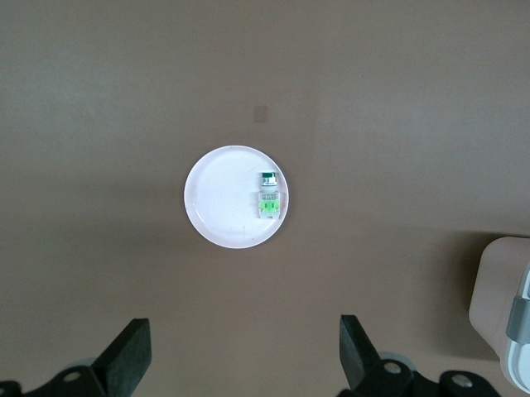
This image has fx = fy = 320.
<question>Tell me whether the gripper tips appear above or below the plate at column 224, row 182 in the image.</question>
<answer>Below</answer>
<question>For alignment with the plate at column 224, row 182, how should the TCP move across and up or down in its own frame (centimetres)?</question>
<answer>7 centimetres left; 6 centimetres up</answer>
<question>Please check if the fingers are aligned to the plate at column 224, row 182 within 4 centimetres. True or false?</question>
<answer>False</answer>
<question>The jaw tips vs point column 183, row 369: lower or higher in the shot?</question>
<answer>Higher</answer>
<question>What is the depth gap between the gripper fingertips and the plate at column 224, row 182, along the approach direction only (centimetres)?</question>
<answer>42 centimetres</answer>
